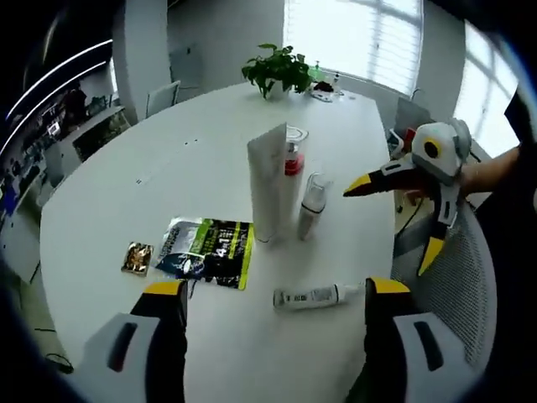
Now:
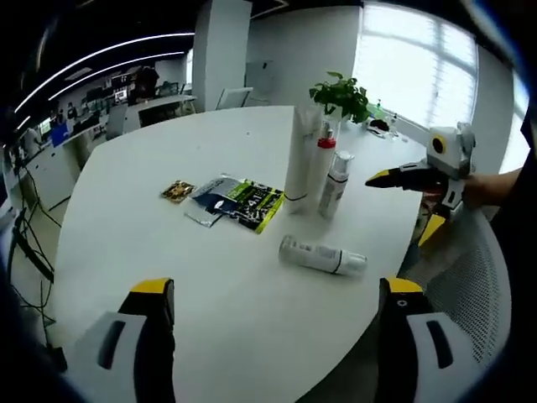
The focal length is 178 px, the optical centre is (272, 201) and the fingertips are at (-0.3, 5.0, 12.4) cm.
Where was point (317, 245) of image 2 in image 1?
[311, 289]
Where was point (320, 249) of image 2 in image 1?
[316, 294]
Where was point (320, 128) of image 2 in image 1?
[284, 152]
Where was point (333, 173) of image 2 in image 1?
[308, 202]
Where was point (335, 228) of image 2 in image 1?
[319, 254]
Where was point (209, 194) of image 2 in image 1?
[171, 255]
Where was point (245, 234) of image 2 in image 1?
[229, 295]
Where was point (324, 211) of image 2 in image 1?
[303, 237]
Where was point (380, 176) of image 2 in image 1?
[361, 185]
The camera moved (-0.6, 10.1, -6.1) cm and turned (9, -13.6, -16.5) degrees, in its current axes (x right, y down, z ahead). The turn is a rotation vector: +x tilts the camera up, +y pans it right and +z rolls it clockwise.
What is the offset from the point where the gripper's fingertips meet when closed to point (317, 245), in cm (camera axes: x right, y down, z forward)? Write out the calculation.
Match in image 1: (311, 289)
Lens distortion: too large to triangulate
Estimated depth ≈ 23.2 cm
Right of the camera ≈ 6.1 cm
Down from the camera ≈ 6.0 cm
Offset = (right, down, depth) − fingertips = (6.1, 6.0, 23.2) − (-0.3, 5.0, 12.4) = (6.4, 1.0, 10.8) cm
Would closing now pinch that exact spot? no
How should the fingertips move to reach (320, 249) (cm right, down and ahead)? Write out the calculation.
Match in image 1: (316, 294)
Lens distortion: too large to triangulate
Estimated depth ≈ 22.4 cm
Right of the camera ≈ 6.4 cm
Down from the camera ≈ 6.4 cm
Offset = (right, down, depth) − fingertips = (6.4, 6.4, 22.4) − (-0.3, 5.0, 12.4) = (6.7, 1.4, 10.0) cm
Would closing now pinch that exact spot? no
